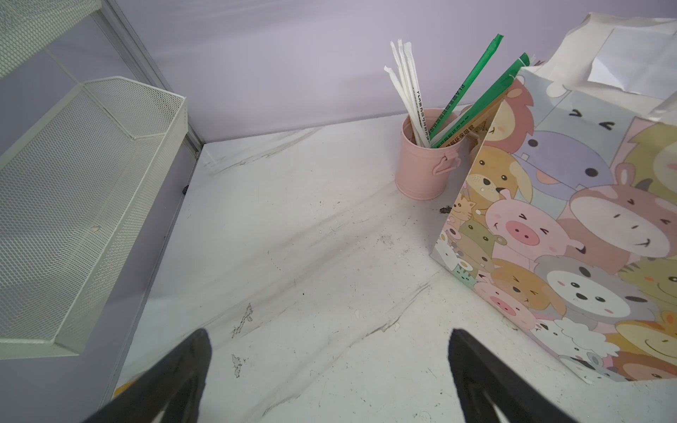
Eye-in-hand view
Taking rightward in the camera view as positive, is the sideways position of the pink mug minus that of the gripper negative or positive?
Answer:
positive
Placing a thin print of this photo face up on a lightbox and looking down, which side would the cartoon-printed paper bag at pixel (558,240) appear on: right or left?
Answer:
right
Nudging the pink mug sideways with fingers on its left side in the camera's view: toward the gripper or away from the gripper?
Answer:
away from the gripper
